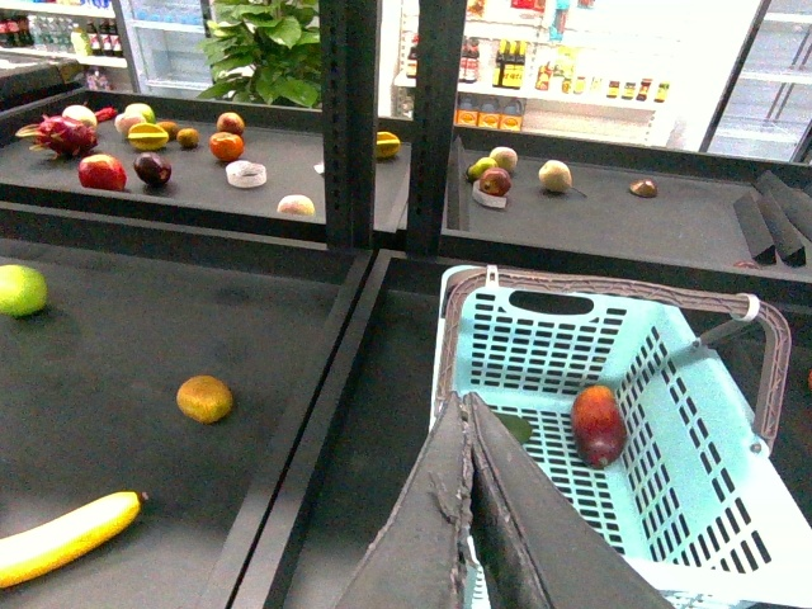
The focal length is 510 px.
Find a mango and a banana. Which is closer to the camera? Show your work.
Mango: pixel (596, 425), depth: about 63.3 cm
Banana: pixel (62, 541), depth: about 49.4 cm
Depths: 49.4 < 63.3
Closer to the camera: banana
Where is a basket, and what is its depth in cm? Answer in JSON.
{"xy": [711, 481], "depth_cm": 47.7}
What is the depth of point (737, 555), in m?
0.427
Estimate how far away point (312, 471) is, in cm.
54.2
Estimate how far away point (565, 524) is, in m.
0.068
